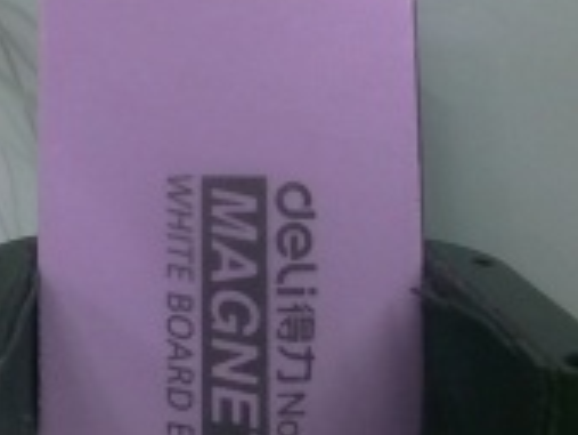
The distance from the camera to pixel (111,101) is 8.3 cm.
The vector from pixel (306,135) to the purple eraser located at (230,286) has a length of 1.9 cm.
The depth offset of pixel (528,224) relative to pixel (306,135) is 3.0 cm.
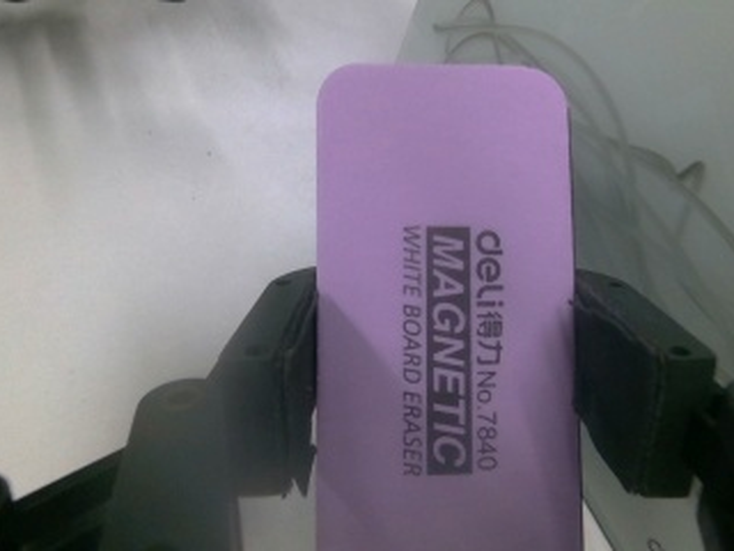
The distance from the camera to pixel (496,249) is 8.1 cm.
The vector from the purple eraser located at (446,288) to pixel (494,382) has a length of 1.7 cm.
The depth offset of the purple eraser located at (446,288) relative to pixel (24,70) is -18.0 cm.
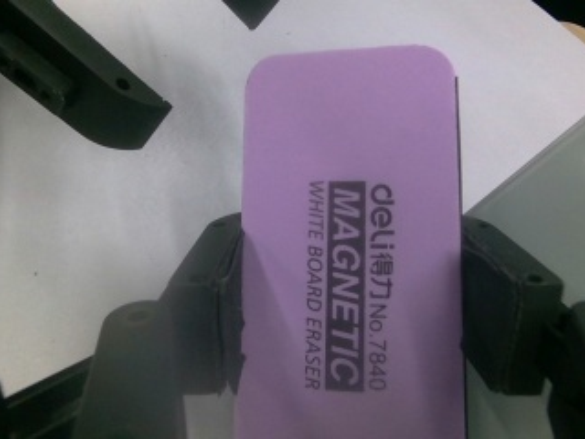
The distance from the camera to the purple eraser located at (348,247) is 8.5 cm.
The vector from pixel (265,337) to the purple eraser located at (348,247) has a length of 2.7 cm.
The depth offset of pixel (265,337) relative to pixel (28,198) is -6.5 cm.
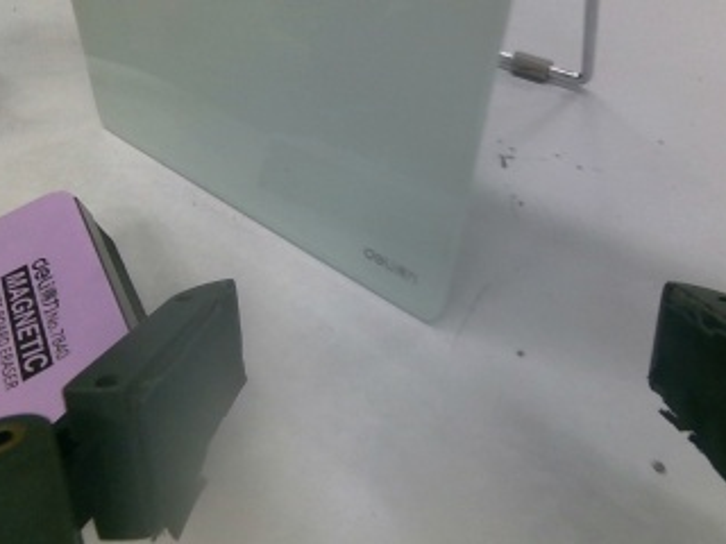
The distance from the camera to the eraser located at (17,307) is 15.9 cm.
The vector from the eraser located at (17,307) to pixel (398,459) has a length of 12.5 cm.
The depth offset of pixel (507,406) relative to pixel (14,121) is -14.2 cm.
